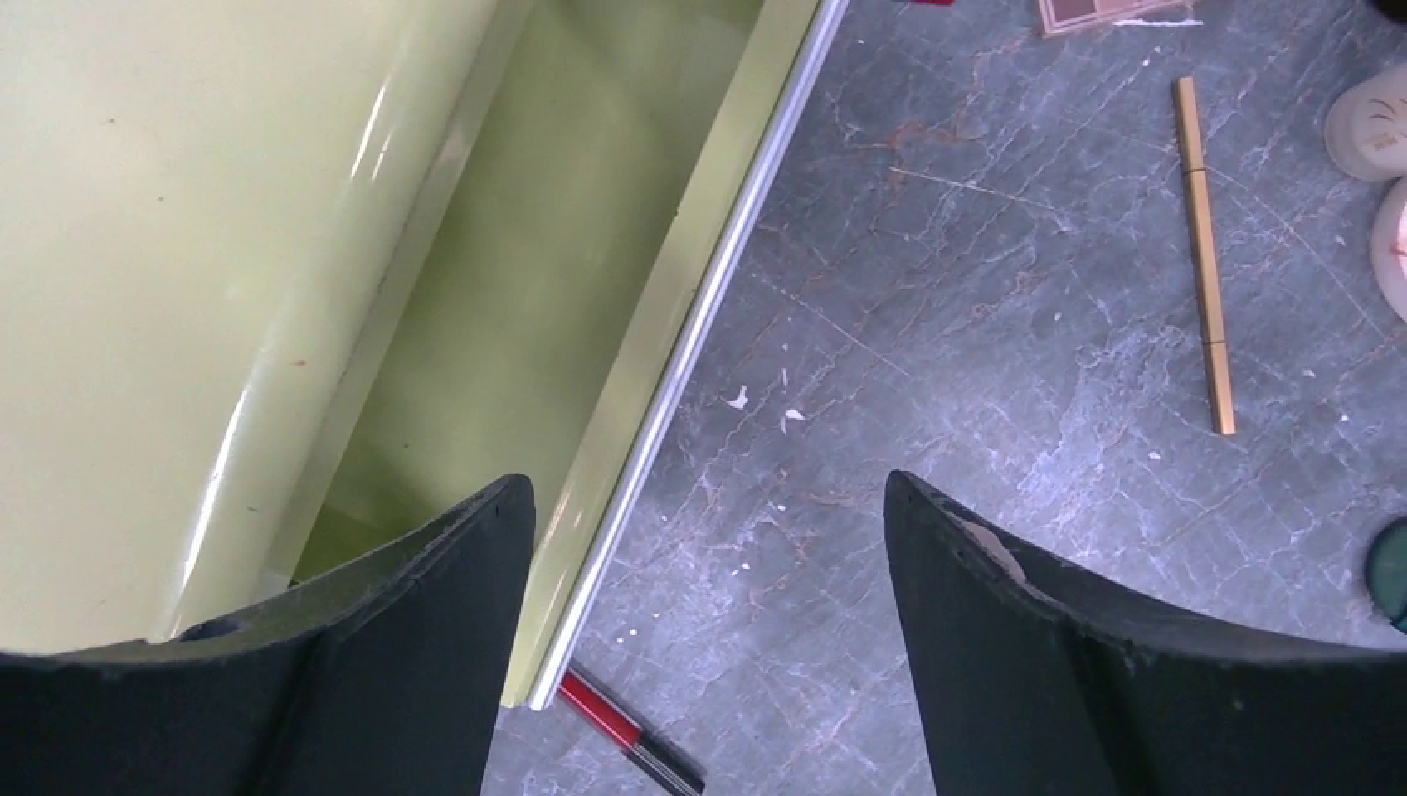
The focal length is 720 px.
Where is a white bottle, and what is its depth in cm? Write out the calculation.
Pixel: (1364, 125)
Endpoints: (1365, 82), (1365, 179)
Size in the image = 179 − 82 = 97 px
True size ≈ 3.9 cm
Depth = focal length × true size / size in the image = 720 × 3.9 / 97 = 28.9 cm
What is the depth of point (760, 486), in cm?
32.4
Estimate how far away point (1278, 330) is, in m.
0.306
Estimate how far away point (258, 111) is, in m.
0.143
